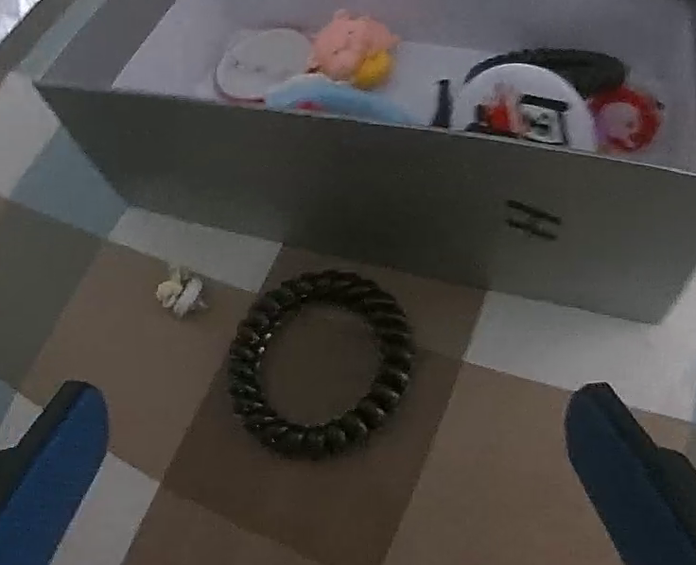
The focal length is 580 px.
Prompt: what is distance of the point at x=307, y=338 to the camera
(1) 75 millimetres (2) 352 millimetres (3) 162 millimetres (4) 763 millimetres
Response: 3

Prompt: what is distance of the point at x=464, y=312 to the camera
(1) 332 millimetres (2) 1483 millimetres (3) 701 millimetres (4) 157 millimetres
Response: 4

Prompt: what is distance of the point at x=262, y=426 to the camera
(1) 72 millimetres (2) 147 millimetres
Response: 2

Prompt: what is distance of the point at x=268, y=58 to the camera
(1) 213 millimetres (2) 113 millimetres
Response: 1

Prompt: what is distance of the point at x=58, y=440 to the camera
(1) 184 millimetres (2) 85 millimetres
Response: 2

